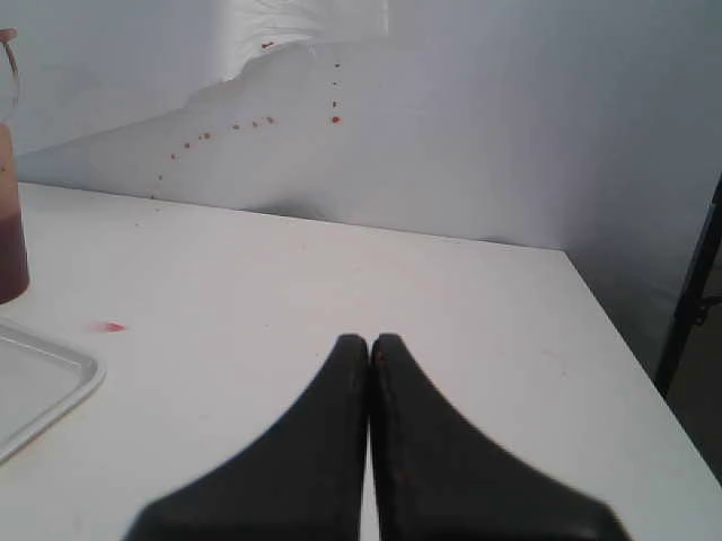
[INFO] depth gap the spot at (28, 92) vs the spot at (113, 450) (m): 0.318
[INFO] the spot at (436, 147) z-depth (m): 0.716
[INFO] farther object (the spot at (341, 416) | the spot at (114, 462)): spot at (114, 462)
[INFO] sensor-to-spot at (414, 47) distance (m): 0.667
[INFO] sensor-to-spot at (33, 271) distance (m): 0.543
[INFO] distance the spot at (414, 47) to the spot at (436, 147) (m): 0.124
